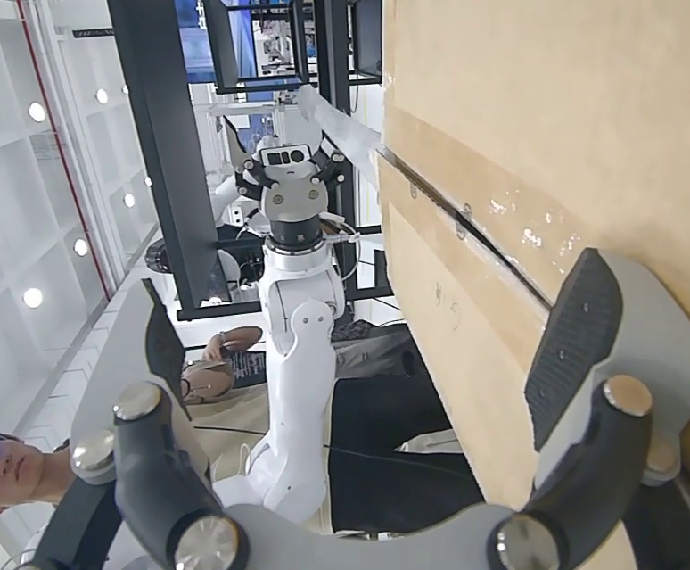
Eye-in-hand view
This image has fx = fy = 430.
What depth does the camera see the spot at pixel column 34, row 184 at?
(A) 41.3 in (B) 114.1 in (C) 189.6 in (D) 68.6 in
C
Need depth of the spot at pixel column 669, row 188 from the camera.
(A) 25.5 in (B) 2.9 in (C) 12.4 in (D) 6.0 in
B
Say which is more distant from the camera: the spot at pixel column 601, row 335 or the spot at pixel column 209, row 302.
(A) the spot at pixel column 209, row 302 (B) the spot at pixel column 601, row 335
A
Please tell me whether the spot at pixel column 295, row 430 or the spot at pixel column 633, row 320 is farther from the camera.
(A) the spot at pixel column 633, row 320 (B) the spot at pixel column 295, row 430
B
